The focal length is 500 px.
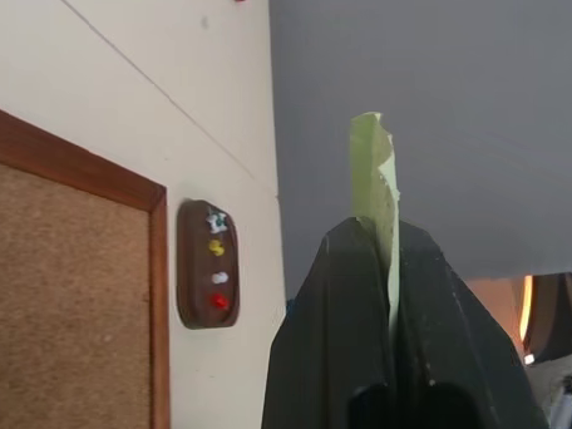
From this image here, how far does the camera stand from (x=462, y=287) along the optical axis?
0.07 metres

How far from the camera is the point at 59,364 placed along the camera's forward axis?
191 mm

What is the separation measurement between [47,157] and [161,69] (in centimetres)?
15.7

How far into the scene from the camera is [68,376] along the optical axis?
19.5 cm

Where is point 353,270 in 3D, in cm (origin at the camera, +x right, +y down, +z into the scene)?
(1.0, 0.8, 7.2)

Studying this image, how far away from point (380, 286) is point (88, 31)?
0.24m

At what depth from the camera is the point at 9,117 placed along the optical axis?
0.18m

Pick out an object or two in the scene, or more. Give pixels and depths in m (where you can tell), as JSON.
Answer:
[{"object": "pushpins", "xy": [218, 276], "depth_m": 0.341}, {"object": "green note", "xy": [374, 174]}]

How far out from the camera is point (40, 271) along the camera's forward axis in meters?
0.19

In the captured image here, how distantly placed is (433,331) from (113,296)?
0.640ft

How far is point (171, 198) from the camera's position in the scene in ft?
1.08

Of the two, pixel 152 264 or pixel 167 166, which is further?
pixel 167 166

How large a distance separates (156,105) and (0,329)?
0.19m

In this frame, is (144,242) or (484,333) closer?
(484,333)

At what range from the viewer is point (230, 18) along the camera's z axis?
513 mm

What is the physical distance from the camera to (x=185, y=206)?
0.34 meters

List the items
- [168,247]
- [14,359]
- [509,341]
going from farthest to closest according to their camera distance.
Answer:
[168,247]
[14,359]
[509,341]

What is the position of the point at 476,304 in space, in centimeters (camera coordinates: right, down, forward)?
(2.6, 1.2, 6.7)
